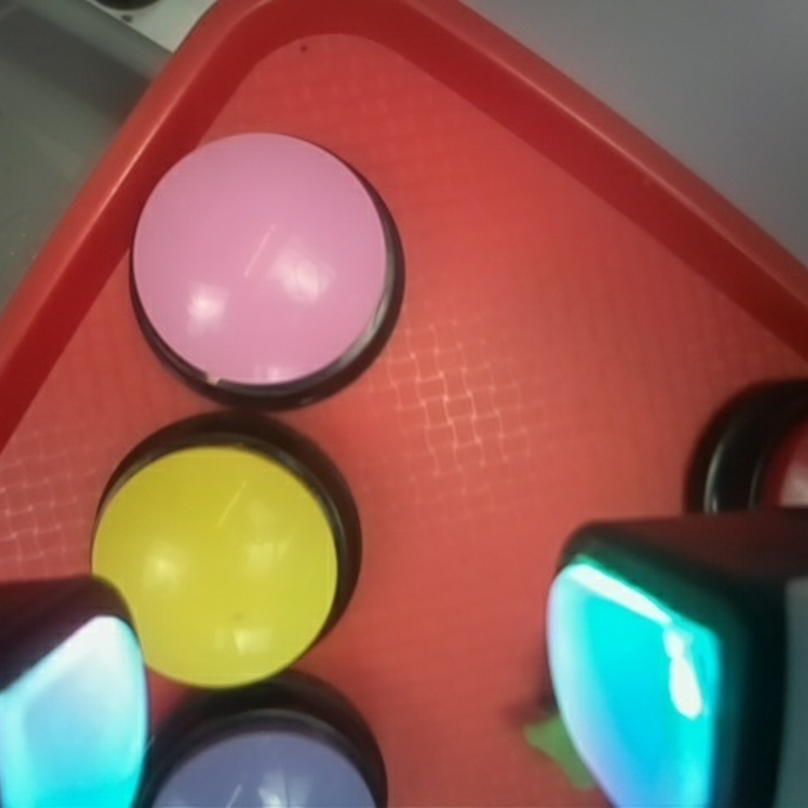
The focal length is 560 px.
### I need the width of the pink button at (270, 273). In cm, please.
7.6

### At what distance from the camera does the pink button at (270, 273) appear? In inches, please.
6.1

